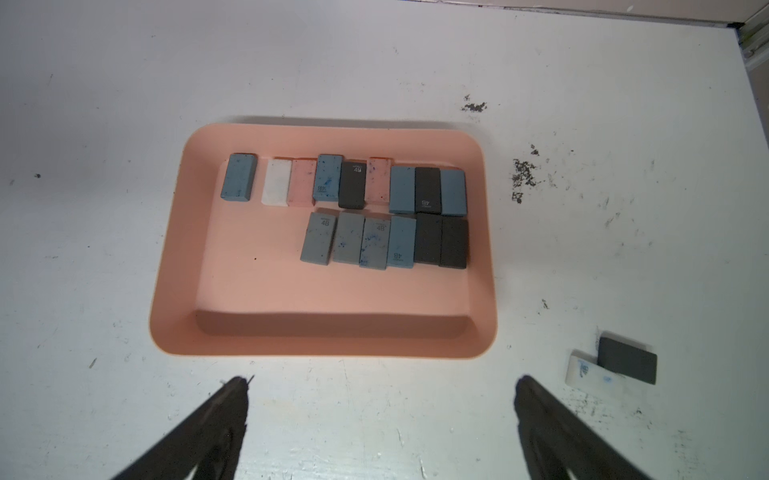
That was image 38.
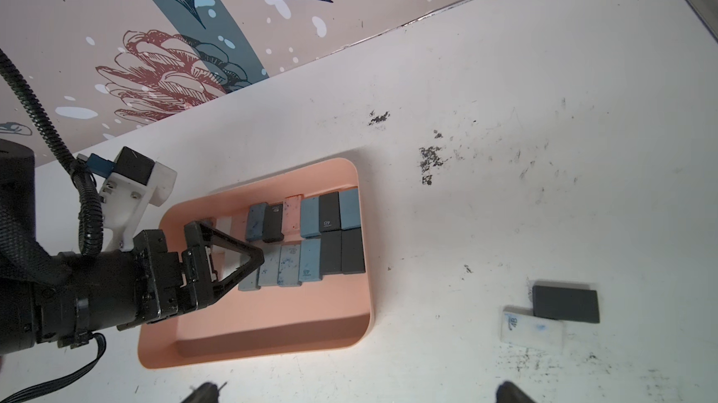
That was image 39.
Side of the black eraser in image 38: right.
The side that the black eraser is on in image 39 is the right.
